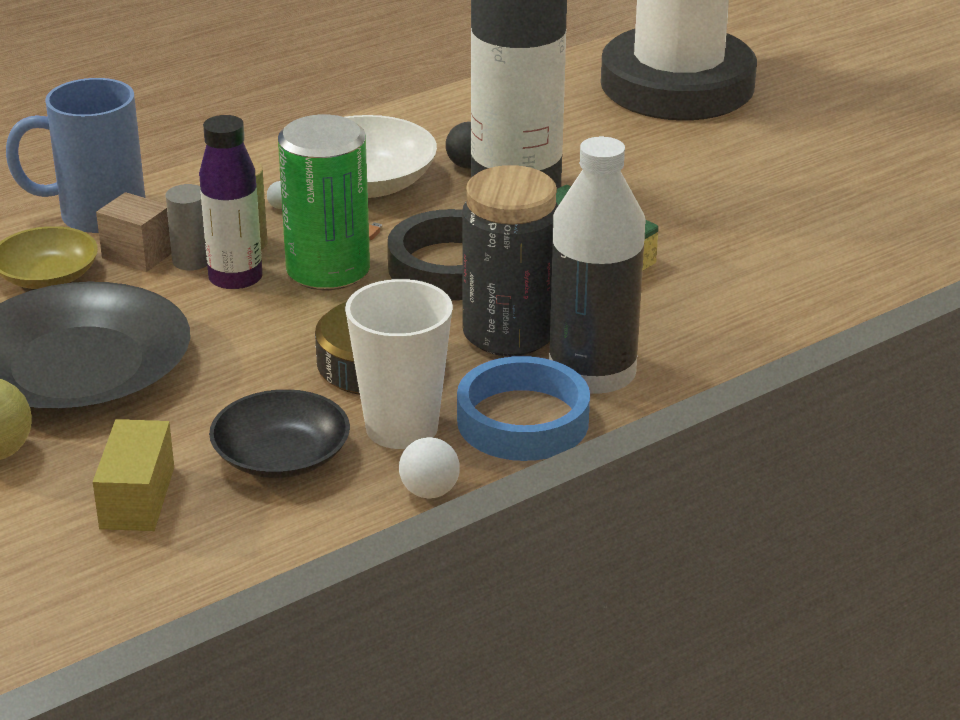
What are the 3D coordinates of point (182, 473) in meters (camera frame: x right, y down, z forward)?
(-0.199, 0.076, 1.257)

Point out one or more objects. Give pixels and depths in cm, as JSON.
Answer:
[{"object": "mug", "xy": [85, 148], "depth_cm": 148.2}, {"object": "bottle", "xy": [229, 205], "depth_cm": 141.2}]

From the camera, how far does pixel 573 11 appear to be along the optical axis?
421.1cm

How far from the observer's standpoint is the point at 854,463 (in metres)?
1.053

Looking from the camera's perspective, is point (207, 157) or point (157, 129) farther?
point (157, 129)

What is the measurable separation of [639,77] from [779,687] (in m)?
0.729

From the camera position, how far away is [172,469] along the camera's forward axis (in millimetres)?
1256

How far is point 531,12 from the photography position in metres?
1.451

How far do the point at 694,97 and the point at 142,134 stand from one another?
2205 millimetres

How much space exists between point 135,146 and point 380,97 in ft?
7.750

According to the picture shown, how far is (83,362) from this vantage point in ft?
4.462

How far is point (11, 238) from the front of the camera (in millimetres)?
1477

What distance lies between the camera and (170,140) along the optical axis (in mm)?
3680

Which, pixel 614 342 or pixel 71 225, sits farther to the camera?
pixel 71 225

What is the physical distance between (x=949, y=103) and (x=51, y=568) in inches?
38.00

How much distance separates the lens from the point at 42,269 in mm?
1468

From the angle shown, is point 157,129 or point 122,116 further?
point 157,129

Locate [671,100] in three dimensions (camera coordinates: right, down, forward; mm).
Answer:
(172, -233, 1683)
